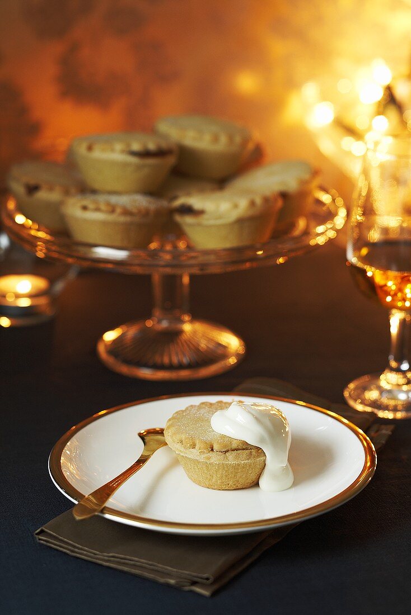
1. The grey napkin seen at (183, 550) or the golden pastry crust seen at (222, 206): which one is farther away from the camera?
That's the golden pastry crust.
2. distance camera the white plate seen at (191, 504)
Somewhere near 66.8 centimeters.
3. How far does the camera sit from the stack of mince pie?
96.9 centimeters from the camera.
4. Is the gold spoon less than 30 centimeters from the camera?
no
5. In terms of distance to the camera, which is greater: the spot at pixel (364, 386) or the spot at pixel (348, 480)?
I think the spot at pixel (364, 386).
